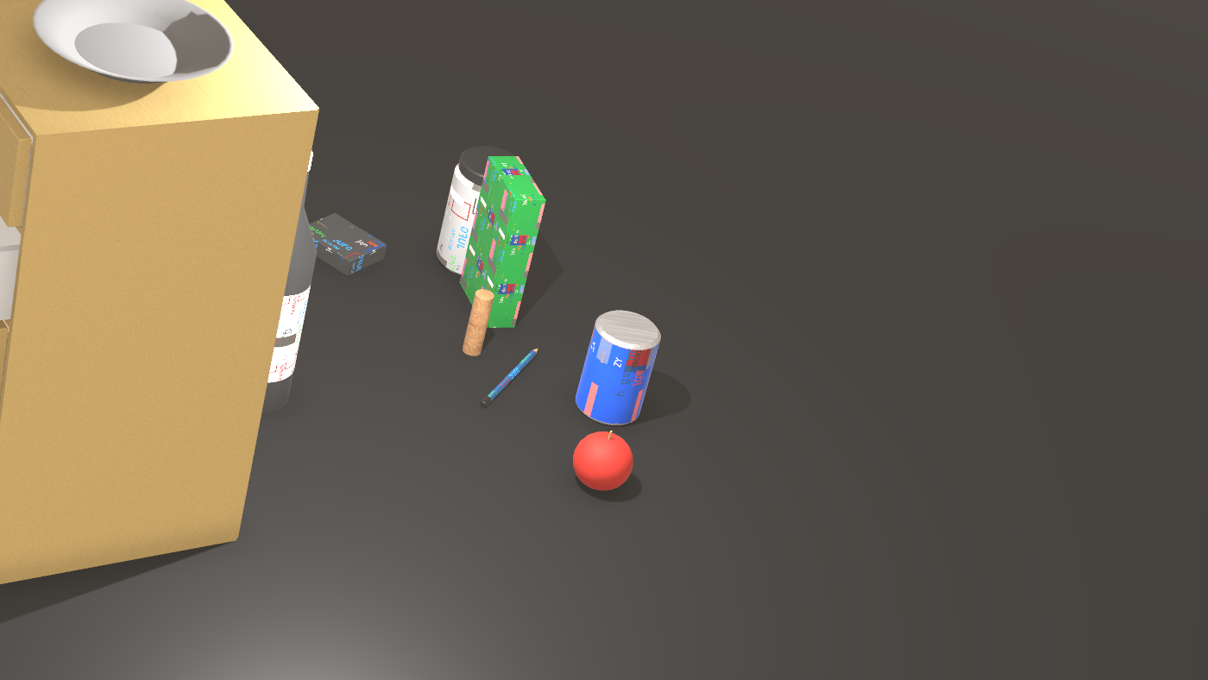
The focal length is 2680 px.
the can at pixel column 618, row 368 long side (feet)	0.4
